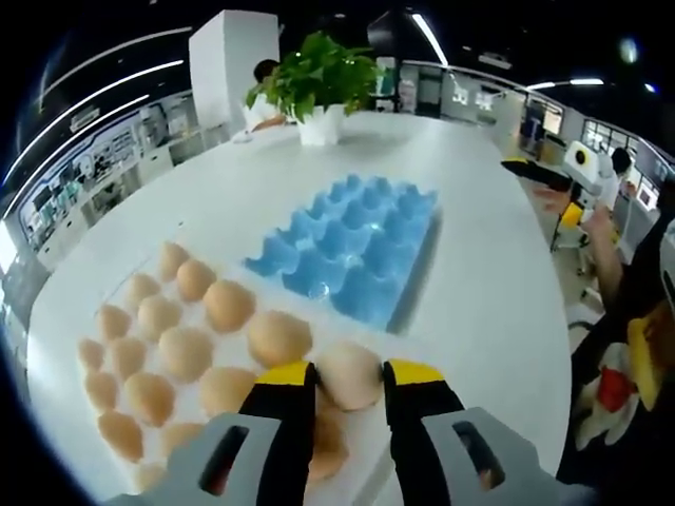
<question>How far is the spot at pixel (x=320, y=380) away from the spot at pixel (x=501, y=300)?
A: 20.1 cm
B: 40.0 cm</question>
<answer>A</answer>
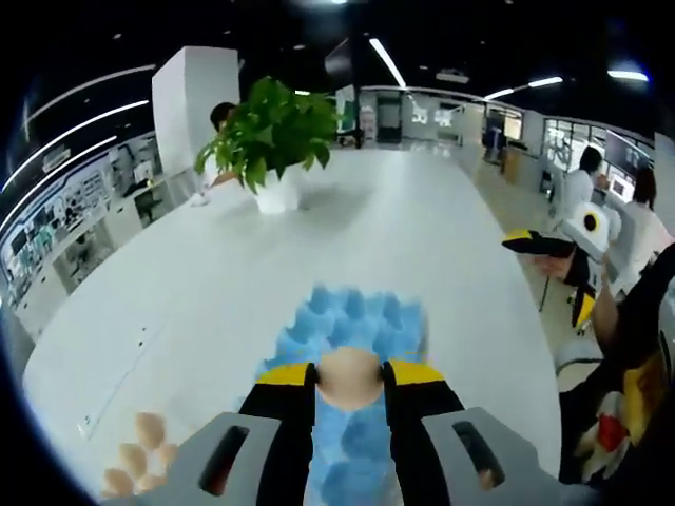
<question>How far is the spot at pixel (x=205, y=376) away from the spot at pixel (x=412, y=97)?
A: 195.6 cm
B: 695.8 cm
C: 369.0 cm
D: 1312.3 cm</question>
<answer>B</answer>
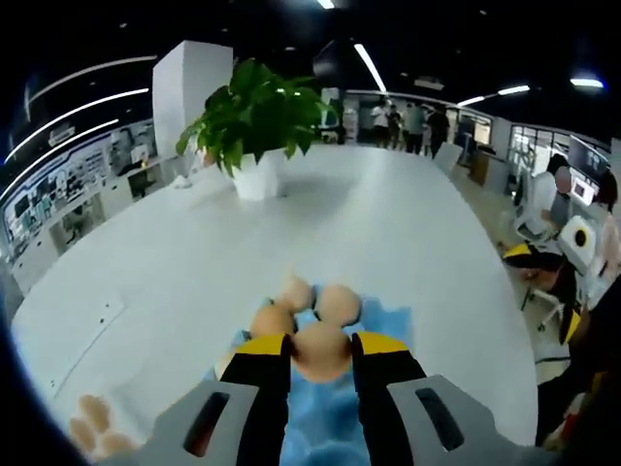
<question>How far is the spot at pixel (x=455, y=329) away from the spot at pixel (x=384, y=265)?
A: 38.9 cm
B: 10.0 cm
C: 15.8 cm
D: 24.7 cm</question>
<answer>C</answer>
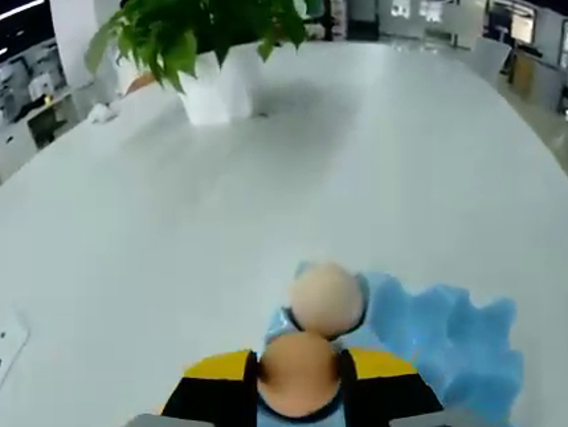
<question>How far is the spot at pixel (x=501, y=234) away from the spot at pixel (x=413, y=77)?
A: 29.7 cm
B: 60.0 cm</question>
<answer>B</answer>
